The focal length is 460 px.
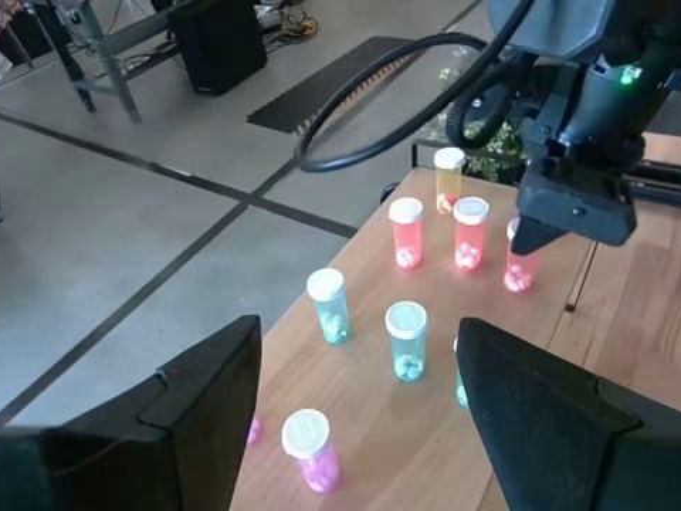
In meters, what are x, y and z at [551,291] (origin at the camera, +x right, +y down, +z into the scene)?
(0.167, 0.029, 0.369)

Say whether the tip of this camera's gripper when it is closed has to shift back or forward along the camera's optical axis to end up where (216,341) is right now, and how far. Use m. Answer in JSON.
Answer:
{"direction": "back", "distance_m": 0.022}

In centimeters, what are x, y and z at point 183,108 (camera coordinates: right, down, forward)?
(-108.8, -101.7, 315.0)

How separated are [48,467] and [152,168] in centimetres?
285.5

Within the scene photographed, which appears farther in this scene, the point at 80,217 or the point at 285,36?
the point at 285,36

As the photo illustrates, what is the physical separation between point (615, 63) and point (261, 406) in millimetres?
314

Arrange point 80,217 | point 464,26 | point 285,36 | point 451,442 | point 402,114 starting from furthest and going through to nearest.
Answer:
point 285,36, point 464,26, point 402,114, point 80,217, point 451,442

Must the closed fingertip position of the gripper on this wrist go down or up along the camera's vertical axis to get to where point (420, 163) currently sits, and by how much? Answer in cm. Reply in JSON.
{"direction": "up", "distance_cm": 12.4}

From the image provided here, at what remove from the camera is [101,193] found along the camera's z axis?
250.4 cm

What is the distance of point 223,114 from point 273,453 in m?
2.994

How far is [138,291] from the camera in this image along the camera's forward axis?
1882mm

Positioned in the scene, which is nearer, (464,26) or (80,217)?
(80,217)

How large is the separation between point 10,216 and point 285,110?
1.695 metres

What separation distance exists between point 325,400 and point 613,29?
0.285 metres

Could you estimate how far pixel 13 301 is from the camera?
1.948 m

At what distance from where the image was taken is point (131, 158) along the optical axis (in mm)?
2752

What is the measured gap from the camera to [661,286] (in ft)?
1.761

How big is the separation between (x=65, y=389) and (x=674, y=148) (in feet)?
5.977

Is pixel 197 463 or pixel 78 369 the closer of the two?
pixel 197 463

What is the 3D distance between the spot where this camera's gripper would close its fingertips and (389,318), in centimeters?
19.4

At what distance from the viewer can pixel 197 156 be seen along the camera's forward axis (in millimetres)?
2646

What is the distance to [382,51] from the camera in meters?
3.365

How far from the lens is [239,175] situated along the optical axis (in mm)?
2430

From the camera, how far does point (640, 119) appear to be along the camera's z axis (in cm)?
28.8

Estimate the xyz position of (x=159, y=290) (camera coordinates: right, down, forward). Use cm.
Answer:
(-74.9, 14.4, 187.4)

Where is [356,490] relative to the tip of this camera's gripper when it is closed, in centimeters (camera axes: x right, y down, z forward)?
(0.3, 12.4, 17.1)

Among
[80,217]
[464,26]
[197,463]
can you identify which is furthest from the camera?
[464,26]
